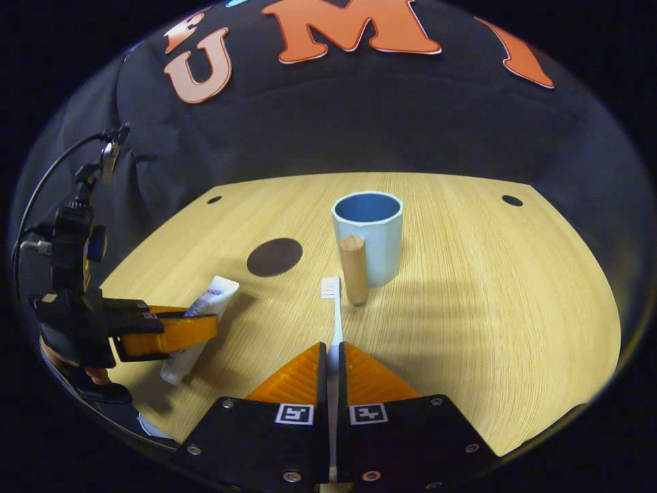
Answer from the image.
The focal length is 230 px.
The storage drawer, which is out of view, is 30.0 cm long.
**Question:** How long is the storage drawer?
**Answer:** The storage drawer is 30.0 cm long.

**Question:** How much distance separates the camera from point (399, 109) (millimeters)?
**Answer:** ~419mm

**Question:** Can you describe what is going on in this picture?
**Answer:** A gripper with orange fingers is holding a toothbrush over a light wooden table, while another orange-fingered gripper on the left holds a white tube. A pale blue cup with a wooden handle stands on the table. Behind it is a dark cloth backdrop with large orange letters.

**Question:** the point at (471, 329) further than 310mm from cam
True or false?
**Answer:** false

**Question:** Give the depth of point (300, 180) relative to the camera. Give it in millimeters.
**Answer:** ~630mm

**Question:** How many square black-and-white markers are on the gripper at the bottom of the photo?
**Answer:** There are two square markers on it.

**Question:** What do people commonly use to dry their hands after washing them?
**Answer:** A towel.

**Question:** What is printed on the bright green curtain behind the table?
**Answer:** The curtain is black, not green; it has large letters on it.

